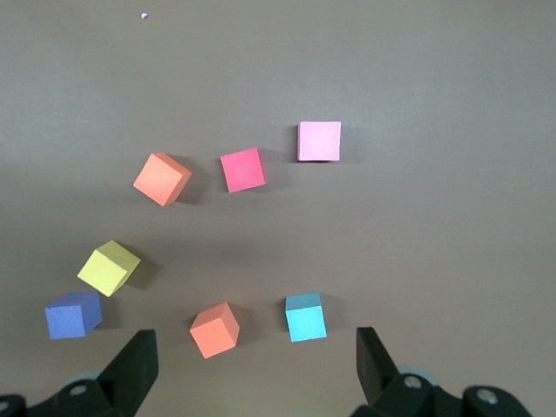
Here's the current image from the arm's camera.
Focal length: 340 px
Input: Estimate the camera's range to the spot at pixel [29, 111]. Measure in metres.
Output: 0.581 m
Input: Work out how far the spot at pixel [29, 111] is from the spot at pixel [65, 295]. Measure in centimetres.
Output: 33.6 cm
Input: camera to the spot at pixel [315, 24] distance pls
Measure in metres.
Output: 0.544 m
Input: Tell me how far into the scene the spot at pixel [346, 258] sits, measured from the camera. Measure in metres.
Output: 0.606 m
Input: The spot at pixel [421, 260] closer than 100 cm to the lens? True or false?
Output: True
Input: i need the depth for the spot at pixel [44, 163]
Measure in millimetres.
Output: 596 mm
